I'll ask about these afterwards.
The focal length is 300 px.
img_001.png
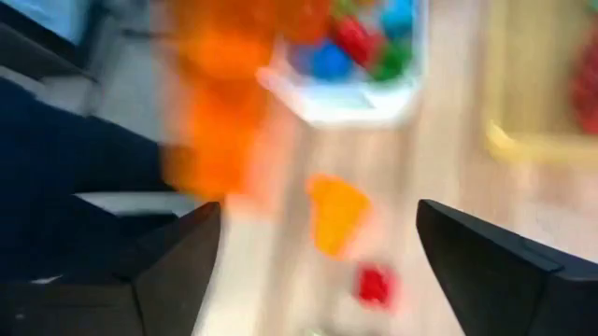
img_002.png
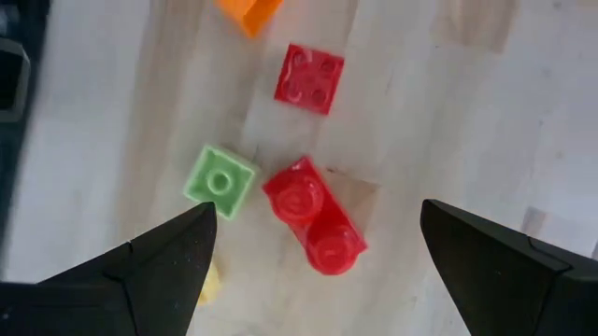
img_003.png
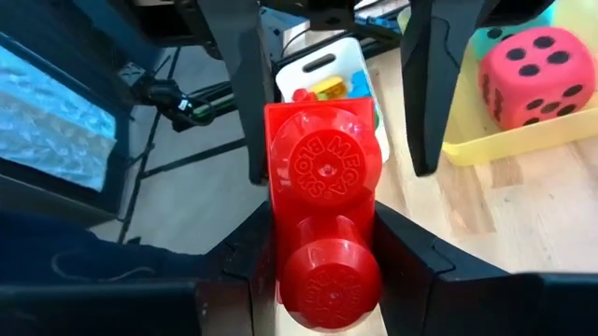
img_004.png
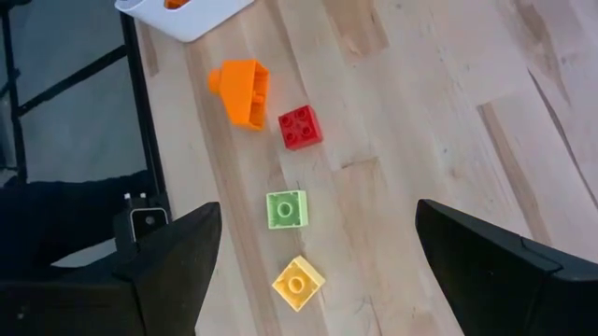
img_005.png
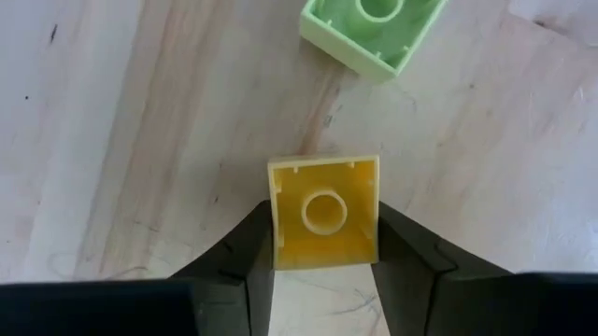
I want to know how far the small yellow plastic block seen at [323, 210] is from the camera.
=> Approximately 0.090 m
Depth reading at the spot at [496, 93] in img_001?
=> Approximately 0.286 m
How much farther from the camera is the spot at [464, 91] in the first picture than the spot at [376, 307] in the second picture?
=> 0.106 m
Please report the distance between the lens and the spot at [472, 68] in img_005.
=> Approximately 0.106 m
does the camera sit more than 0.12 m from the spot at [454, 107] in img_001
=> Yep
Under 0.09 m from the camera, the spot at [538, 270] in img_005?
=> Nope
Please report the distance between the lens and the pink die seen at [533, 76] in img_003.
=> Approximately 0.296 m
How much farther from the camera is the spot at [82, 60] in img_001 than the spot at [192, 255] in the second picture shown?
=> 1.775 m
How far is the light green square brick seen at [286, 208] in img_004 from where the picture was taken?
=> Approximately 0.272 m
